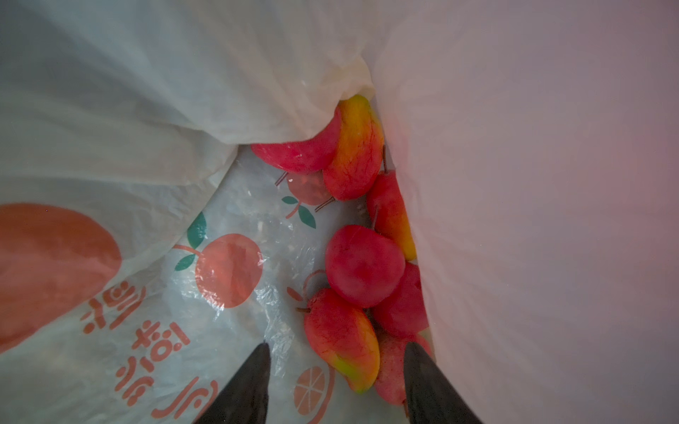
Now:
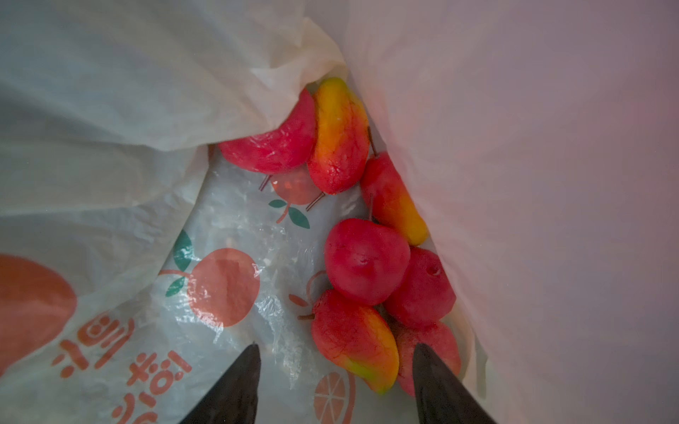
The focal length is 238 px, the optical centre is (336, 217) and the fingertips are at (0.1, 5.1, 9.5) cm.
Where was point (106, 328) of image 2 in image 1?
[125, 292]
